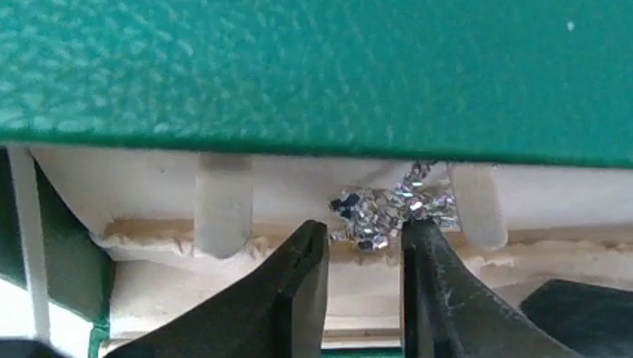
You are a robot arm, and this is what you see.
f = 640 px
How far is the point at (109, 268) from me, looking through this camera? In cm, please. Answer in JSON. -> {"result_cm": 20}
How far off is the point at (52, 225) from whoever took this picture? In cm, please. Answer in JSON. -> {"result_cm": 14}
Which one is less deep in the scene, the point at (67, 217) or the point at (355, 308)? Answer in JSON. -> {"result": "point at (67, 217)"}
